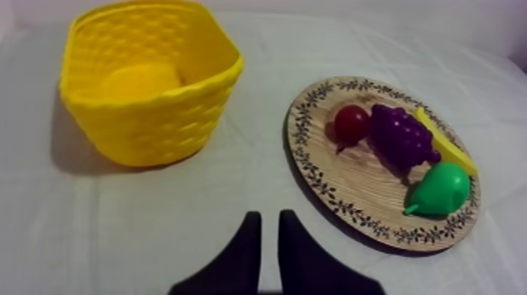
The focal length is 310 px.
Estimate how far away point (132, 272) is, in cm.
24.8
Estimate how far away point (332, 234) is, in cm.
31.6
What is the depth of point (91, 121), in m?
0.242
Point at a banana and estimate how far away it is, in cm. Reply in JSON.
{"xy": [440, 141], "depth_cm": 39.7}
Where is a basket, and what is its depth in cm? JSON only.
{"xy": [152, 67], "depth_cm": 44.3}
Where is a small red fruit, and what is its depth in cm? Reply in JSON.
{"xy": [352, 119], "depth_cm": 38.6}
